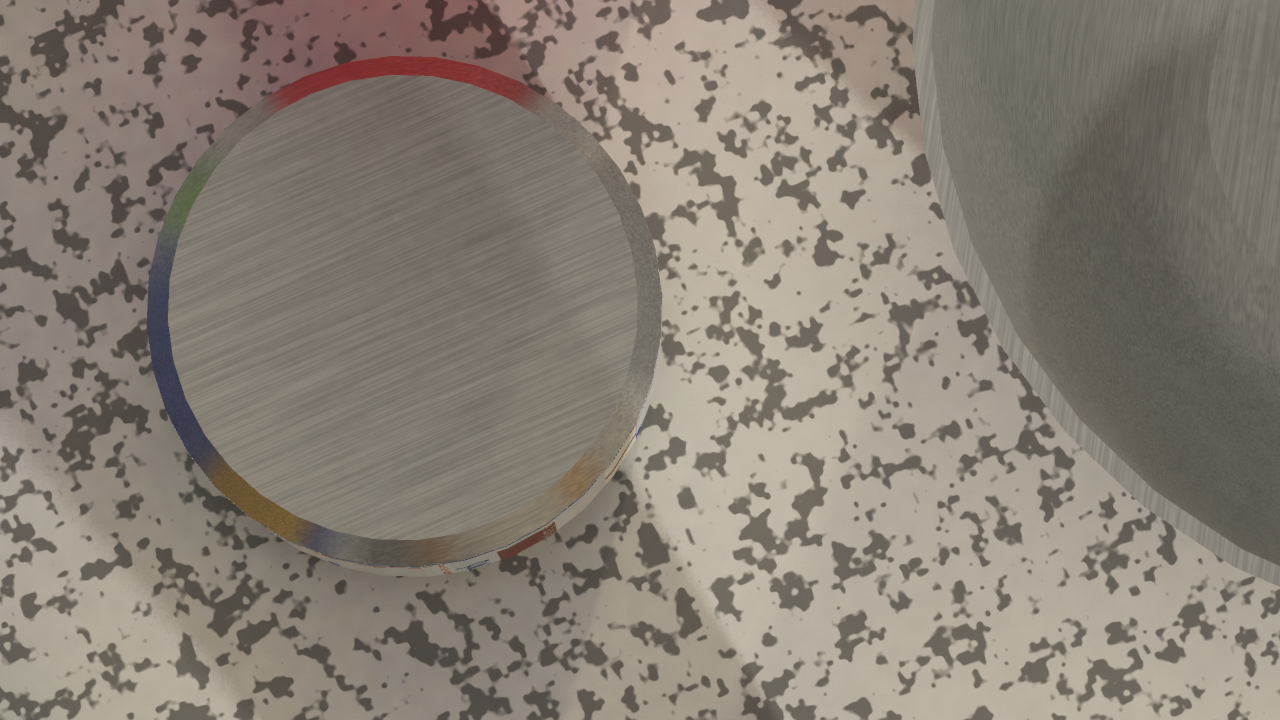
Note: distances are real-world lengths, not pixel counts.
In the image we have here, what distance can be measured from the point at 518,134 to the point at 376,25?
5.1 centimetres

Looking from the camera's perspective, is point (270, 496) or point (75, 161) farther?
point (75, 161)

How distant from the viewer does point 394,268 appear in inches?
23.05

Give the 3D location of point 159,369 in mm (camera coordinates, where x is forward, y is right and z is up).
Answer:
(586, -79, -2)

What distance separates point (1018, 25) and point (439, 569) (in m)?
0.133

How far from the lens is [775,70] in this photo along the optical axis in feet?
2.051

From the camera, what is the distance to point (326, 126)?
58.8 cm

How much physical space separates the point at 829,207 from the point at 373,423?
0.308ft

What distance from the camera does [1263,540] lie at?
56.6 cm

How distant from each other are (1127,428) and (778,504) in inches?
2.74

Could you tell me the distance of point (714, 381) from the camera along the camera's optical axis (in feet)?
2.030

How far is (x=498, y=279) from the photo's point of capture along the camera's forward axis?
0.585 m

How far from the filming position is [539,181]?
587mm

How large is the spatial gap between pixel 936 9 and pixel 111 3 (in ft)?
0.504

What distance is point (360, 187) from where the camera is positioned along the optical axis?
58.7 cm

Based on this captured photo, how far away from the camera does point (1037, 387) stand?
0.553 m

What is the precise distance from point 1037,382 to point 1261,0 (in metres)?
0.107

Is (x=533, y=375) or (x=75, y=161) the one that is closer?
(x=533, y=375)

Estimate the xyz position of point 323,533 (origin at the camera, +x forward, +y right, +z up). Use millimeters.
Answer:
(581, -51, -28)

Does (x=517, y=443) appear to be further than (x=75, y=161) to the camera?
No

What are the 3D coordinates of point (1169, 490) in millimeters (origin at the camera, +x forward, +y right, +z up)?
(562, 83, -21)
